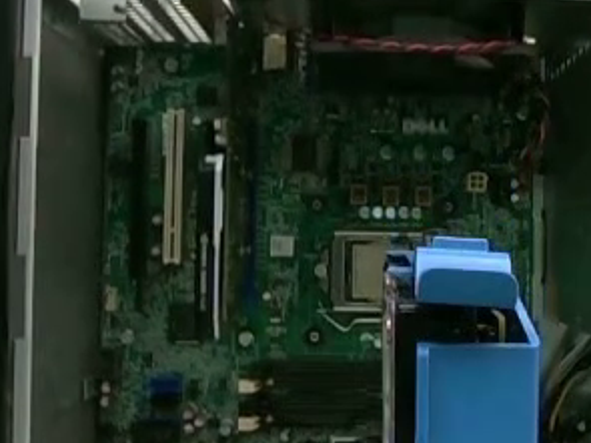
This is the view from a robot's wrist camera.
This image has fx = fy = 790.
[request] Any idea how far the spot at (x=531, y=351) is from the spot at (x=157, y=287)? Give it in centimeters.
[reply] My estimate is 35.7 centimeters.
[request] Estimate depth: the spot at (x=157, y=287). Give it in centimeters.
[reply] That's 45.9 centimeters.
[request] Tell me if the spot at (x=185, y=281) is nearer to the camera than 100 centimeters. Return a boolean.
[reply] true
